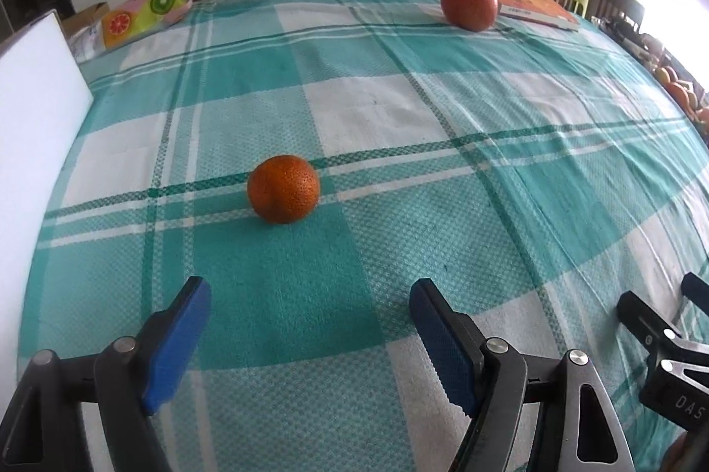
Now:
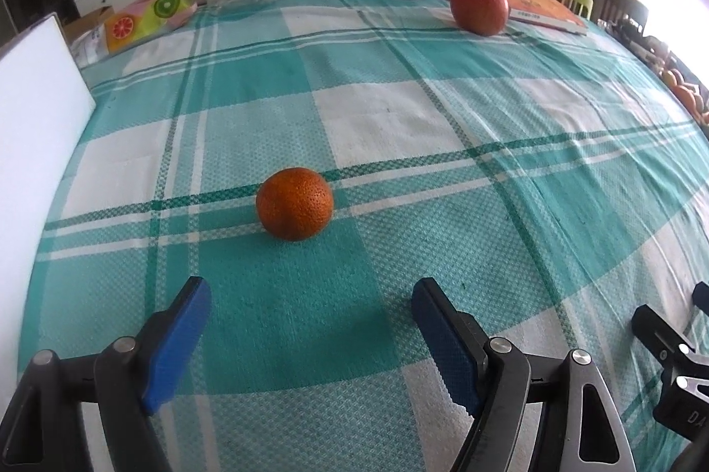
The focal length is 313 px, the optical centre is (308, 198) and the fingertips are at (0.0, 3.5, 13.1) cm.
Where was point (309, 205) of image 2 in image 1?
[297, 189]
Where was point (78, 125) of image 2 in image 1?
[77, 119]
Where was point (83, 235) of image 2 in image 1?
[83, 222]
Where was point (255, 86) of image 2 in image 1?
[249, 81]
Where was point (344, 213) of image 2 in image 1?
[331, 198]
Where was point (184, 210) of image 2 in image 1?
[179, 197]
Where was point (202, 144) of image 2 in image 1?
[197, 136]
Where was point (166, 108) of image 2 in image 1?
[162, 102]
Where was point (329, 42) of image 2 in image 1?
[320, 37]
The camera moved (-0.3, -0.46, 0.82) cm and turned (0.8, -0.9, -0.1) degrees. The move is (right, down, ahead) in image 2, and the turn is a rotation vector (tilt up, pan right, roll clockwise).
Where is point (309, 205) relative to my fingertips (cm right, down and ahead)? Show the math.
In image 1: (297, 189)
Lens distortion: small
With the camera's turn undone = (297, 189) rotated by (-0.8, 0.9, 0.1) degrees = (302, 193)
Shift in y = 193 - 205 = -12 px
Pixels from centre = 193 - 198 = -5 px
Depth = (focal length * move down - pixels from centre * move ahead) / shift = (313 * (-0.46) - (-5) * 0.82) / (-12) = (-143.98 - (-4.1)) / (-12) = -139.88 / (-12) = 11.7 cm
Right of the camera = (x - centre x) * depth / focal length = (309 - 308) * 11.7 / 313 = 0.0 cm
Down from the camera = (y - centre y) * depth / focal length = (205 - 198) * 11.7 / 313 = 0.3 cm
From the fingertips = (right, down, depth) - fingertips = (0.0, 0.3, 11.7) - (0.0, 3.5, 13.1) = (0.0, -3.2, -1.4) cm
Between the fingers? no
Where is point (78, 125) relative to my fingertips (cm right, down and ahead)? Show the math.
In image 1: (77, 119)
Lens distortion: too large to triangulate
Depth: about 19.5 cm
Right of the camera: about -18.4 cm
Down from the camera: about -5.9 cm
From the fingertips = (right, down, depth) - fingertips = (-18.4, -5.9, 19.5) - (0.0, 3.5, 13.1) = (-18.4, -9.4, 6.4) cm
Between the fingers? no
